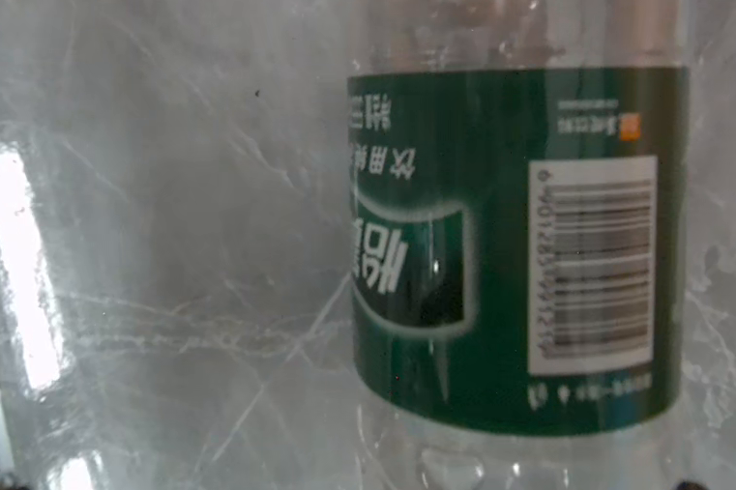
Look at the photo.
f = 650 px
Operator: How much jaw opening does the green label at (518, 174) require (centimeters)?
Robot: about 5.4 centimeters
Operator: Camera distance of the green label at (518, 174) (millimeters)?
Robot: about 99 millimeters
